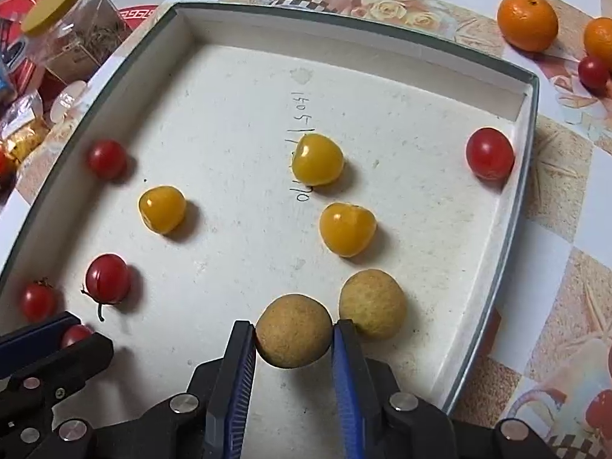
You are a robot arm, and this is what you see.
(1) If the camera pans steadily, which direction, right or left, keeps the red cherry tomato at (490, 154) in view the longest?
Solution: right
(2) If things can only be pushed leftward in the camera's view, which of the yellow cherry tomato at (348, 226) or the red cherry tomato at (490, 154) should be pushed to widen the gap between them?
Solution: the yellow cherry tomato
